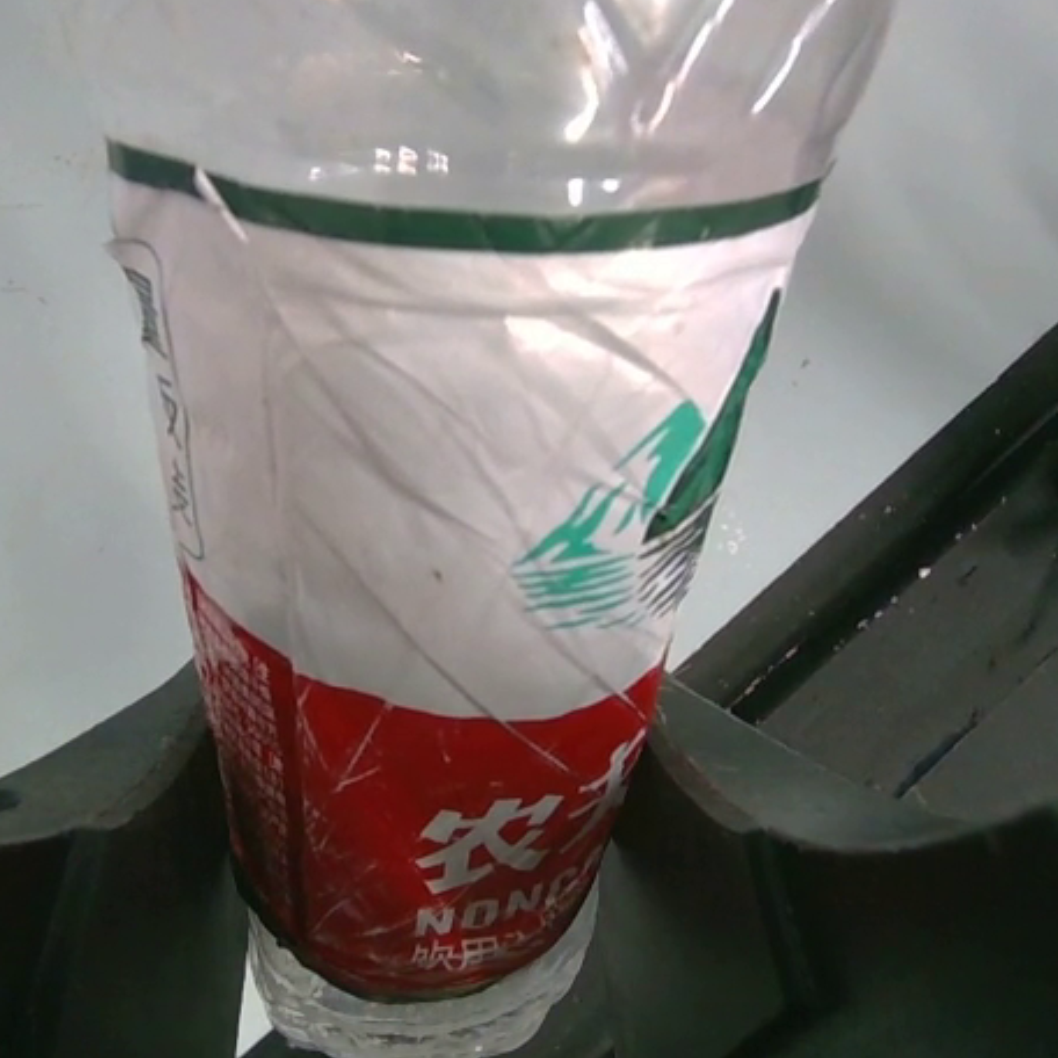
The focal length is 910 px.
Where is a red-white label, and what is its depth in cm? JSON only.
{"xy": [421, 850], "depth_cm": 8.2}
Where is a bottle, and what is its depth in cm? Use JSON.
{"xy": [462, 223], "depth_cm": 5.7}
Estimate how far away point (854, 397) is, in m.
0.348
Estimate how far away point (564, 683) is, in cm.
7.4
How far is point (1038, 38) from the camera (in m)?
0.353
